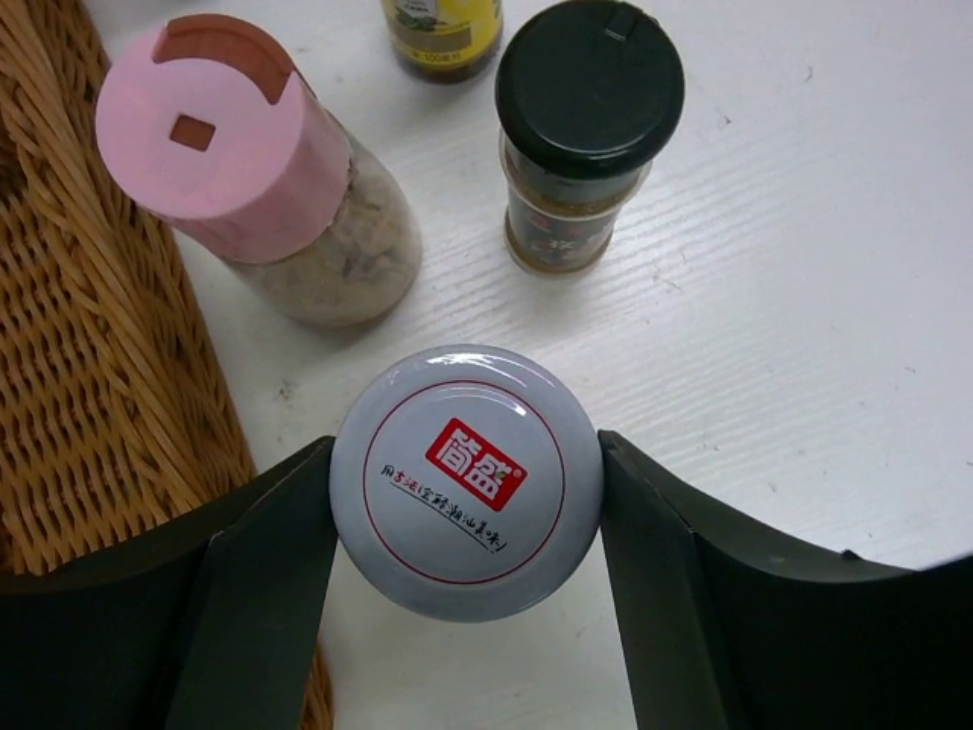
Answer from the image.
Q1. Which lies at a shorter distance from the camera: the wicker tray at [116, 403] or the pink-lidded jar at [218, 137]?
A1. the pink-lidded jar

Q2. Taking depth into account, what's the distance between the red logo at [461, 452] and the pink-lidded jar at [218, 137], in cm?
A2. ~8.5 centimeters

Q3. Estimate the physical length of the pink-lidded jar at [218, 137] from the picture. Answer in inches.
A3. ~4.4 inches

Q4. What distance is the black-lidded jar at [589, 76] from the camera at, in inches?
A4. ~5.0 inches

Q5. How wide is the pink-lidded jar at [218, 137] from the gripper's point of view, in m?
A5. ~0.042 meters

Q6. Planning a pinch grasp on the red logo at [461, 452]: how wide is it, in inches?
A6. ~0.4 inches

